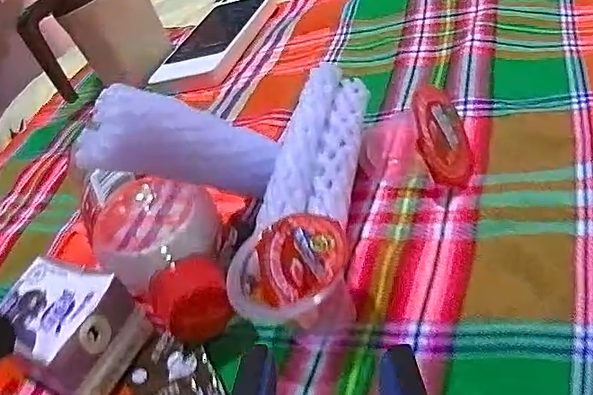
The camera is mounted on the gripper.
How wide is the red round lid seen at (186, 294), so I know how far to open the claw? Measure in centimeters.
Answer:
2.9 centimeters.
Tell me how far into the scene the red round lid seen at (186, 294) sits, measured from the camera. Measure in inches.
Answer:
7.8 inches.
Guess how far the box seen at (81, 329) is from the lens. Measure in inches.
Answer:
8.1 inches.
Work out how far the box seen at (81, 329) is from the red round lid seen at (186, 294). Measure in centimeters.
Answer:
4.9 centimeters.
